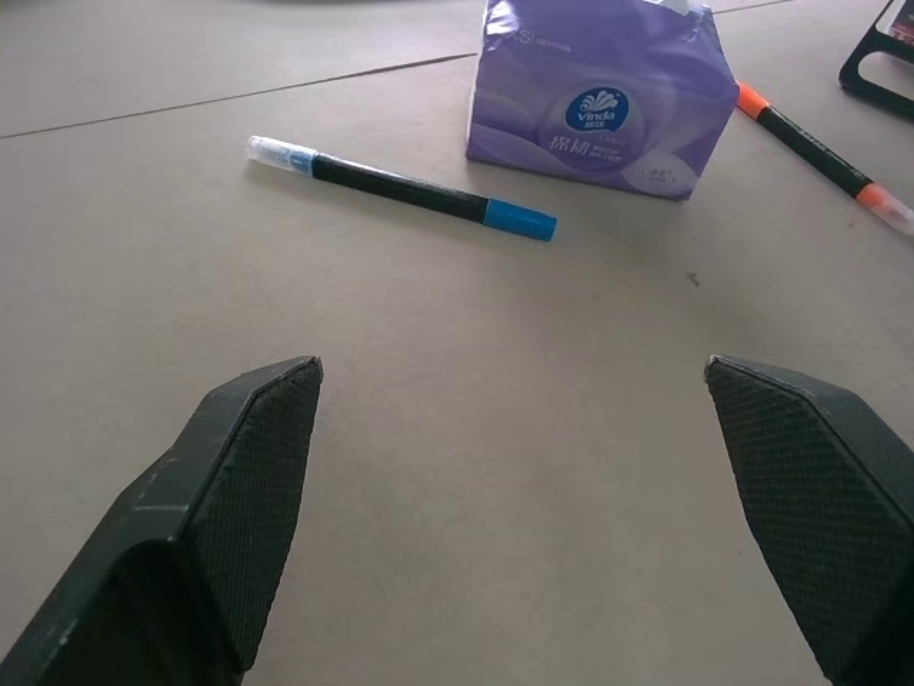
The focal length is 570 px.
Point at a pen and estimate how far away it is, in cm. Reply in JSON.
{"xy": [493, 213], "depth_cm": 23.1}
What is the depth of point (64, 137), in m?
0.23
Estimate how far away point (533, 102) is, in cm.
24.2
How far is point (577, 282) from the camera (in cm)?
22.5
